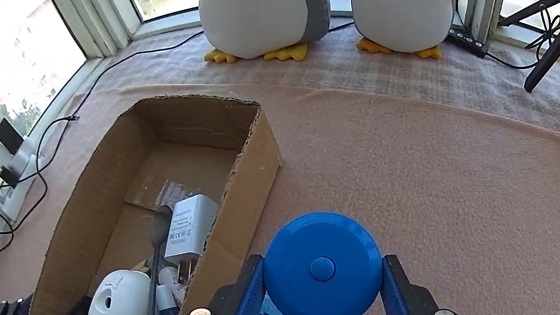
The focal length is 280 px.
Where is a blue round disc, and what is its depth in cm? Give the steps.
Position in the image: (321, 263)
Edge pixels: (264, 270), (381, 270)
Apparent size = 381 - 264 = 117 px
Actual size ≈ 4.5 cm
Distance from the camera = focal length · actual size / apparent size = 280 · 4.5 / 117 = 10.8 cm
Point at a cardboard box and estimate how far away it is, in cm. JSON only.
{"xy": [170, 149], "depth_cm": 26.9}
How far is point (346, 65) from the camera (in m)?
0.312
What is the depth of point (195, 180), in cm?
24.3
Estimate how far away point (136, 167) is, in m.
0.256
